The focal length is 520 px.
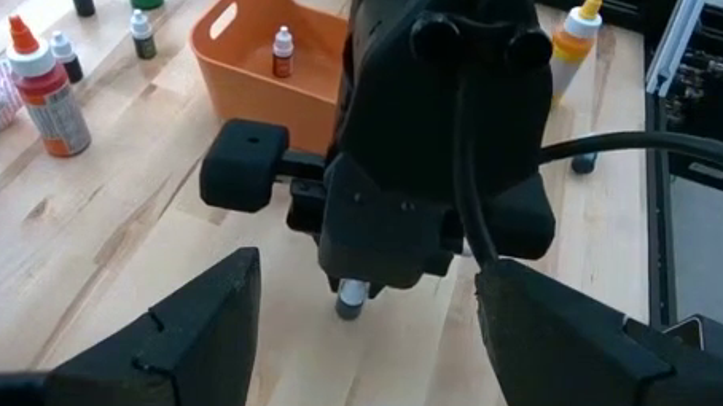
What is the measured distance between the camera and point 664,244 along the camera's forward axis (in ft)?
1.421

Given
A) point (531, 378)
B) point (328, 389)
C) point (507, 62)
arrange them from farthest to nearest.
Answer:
point (328, 389) → point (507, 62) → point (531, 378)

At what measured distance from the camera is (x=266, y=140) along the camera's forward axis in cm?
28.2

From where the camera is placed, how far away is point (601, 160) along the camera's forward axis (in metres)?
0.483

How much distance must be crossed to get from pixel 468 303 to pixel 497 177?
228 mm

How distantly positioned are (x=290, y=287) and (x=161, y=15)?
0.338 m

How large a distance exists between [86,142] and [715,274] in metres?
1.603

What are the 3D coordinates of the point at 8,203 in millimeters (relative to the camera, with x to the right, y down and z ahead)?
(-264, 0, 366)

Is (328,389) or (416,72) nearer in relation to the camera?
(416,72)

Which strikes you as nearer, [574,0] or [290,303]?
[290,303]

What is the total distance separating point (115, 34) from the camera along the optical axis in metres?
0.489

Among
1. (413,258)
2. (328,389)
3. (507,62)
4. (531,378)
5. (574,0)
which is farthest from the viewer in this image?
(574,0)

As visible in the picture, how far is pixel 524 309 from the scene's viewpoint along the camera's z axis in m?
0.088

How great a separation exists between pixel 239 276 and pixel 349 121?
0.263 ft

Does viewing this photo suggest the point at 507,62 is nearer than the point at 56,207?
Yes

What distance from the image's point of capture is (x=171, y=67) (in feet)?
1.553

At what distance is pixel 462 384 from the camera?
0.342 meters

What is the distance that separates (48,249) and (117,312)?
0.242 ft

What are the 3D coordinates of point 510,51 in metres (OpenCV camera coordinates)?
(0.041, -0.042, 0.143)

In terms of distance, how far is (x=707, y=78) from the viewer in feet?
2.079

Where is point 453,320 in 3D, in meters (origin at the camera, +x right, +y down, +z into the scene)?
(0.063, 0.082, 0.367)

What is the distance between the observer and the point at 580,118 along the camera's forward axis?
0.513 metres

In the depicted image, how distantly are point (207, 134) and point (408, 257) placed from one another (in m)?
0.277
